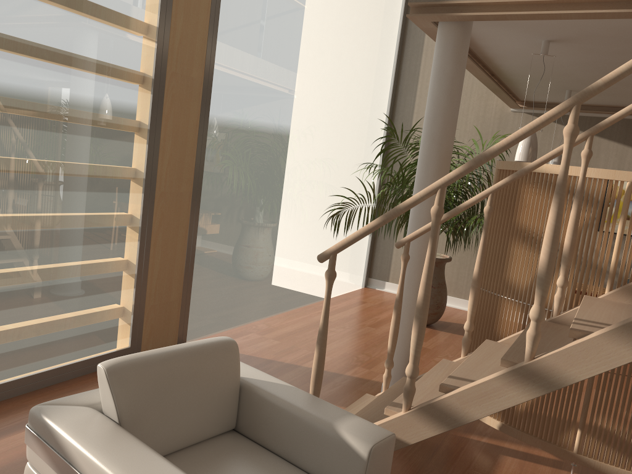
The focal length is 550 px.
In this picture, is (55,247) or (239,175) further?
(239,175)

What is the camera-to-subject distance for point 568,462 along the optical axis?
122 inches

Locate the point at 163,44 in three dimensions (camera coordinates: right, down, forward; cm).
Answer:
(-98, -124, 351)

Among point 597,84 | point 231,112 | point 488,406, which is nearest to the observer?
point 597,84

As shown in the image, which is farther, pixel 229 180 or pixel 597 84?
pixel 229 180

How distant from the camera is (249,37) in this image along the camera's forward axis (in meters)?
4.27

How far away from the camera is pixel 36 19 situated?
9.09 ft

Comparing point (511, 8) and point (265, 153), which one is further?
point (265, 153)

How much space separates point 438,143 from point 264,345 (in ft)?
7.04

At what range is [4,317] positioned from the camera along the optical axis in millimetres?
2896

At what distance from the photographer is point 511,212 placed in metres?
3.16

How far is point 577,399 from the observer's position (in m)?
2.88

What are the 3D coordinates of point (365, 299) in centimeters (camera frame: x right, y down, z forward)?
(59, 74, 649)

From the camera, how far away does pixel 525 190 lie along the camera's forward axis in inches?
121

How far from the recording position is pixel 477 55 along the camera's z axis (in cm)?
424

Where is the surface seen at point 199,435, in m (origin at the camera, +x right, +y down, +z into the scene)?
(-0.43, 0.74, 2.03)

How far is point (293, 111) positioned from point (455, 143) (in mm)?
2453

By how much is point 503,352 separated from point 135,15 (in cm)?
284

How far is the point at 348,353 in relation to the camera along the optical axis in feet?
14.7

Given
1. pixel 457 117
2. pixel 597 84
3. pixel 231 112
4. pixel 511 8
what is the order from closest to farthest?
pixel 597 84 → pixel 511 8 → pixel 457 117 → pixel 231 112

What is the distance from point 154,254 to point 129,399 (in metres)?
2.06

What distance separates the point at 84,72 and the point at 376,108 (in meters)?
4.07

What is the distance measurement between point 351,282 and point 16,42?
15.6ft
